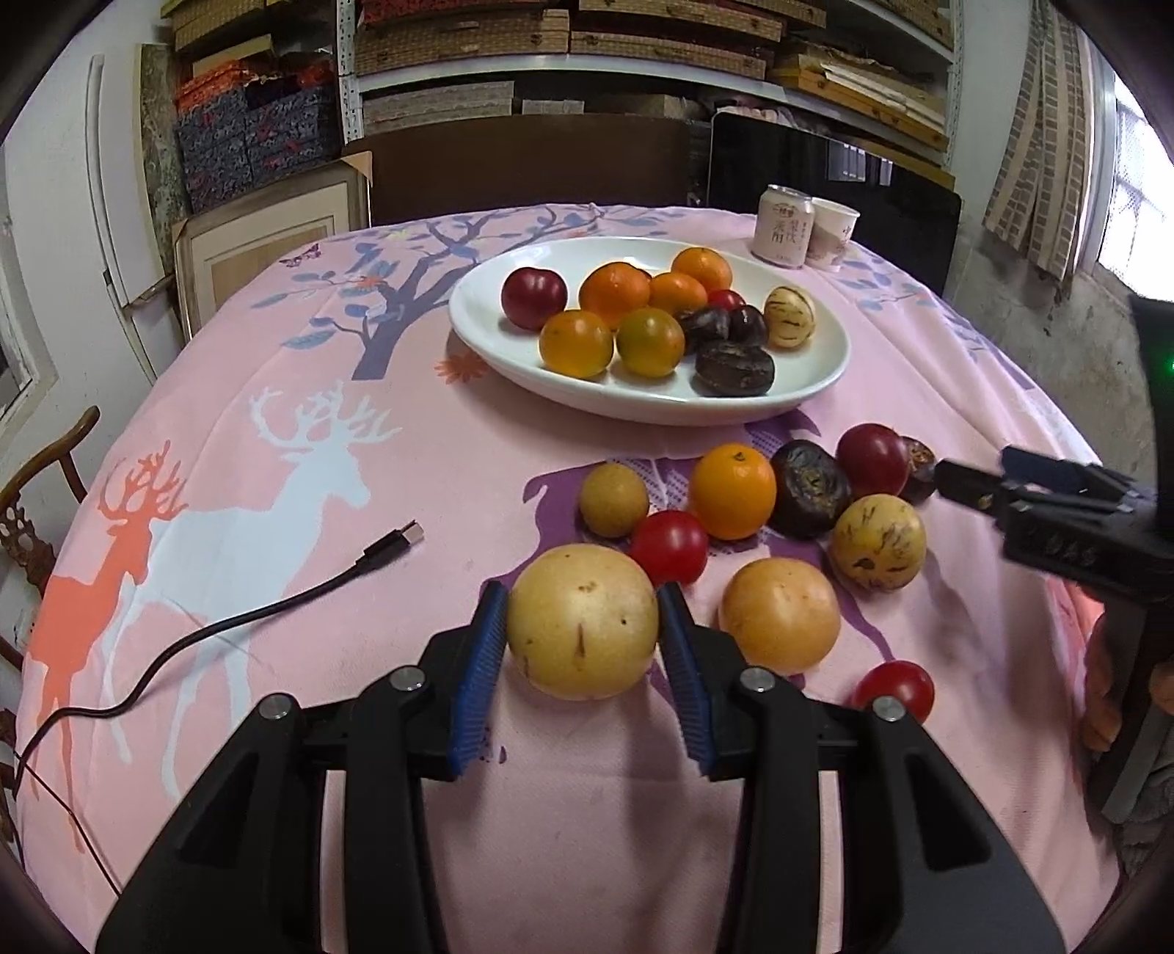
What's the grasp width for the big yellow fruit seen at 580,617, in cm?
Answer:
3.8 centimetres.
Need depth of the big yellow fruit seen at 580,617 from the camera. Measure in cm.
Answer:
10.3 centimetres.
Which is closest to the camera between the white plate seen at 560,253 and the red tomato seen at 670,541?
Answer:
The red tomato.
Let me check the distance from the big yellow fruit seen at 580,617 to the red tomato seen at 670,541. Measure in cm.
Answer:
5.7 centimetres.
